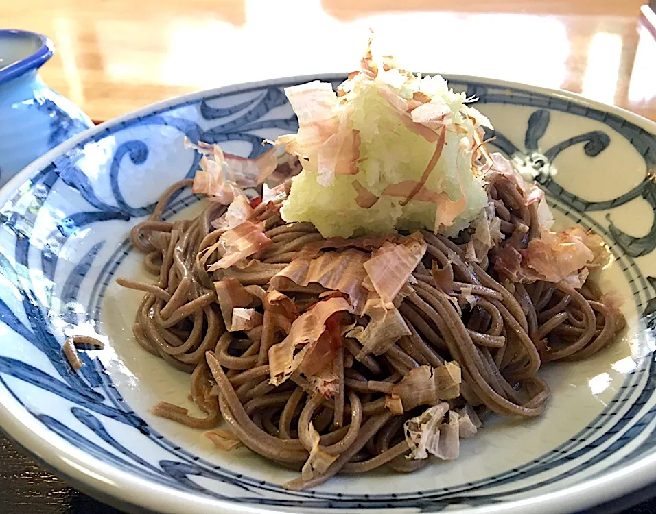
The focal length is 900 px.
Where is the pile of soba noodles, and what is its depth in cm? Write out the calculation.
Pixel: (366, 285)
Opposite edges: (136, 319), (606, 247)
Size in the image = sqrt((606 - 136)**2 + (319 - 247)**2) = 475 px
True size ~ 15.0 cm
Distance = focal length * true size / size in the image = 900 * 15.0 / 475 = 28.4 cm
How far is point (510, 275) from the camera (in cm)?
30.1
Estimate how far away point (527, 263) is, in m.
0.307
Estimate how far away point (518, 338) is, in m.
0.291
